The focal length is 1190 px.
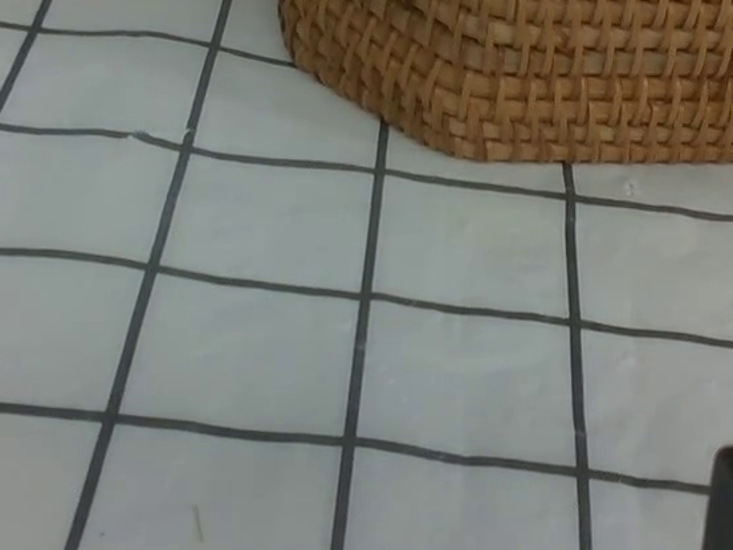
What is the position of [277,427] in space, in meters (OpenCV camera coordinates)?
(-0.018, 0.031, 0.245)

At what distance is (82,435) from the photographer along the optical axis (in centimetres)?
23.9

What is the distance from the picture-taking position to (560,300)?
0.898 ft

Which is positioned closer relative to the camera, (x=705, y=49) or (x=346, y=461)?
(x=346, y=461)

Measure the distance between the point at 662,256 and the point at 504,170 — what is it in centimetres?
4.4

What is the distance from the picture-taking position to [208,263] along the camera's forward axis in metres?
0.271

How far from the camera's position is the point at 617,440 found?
250mm

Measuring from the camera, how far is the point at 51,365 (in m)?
0.249

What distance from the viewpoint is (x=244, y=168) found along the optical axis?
0.959ft

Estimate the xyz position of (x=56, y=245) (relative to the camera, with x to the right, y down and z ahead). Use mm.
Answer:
(-69, -7, 270)

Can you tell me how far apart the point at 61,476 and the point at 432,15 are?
0.424 feet

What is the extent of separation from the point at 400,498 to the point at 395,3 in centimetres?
11.6

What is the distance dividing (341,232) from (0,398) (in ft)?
0.279

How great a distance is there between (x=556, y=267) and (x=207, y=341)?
83 mm

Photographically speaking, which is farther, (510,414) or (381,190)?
(381,190)

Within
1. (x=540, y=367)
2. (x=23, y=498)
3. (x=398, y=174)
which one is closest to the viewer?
(x=23, y=498)

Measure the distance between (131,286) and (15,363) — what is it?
0.099 ft

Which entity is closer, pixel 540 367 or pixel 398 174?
pixel 540 367

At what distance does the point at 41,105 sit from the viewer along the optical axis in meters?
0.300

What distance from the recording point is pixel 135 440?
0.239m

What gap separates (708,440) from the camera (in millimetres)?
252

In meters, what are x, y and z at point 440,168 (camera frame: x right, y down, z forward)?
(0.019, -0.027, 0.299)

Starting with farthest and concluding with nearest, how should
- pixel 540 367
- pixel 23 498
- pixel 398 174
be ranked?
1. pixel 398 174
2. pixel 540 367
3. pixel 23 498
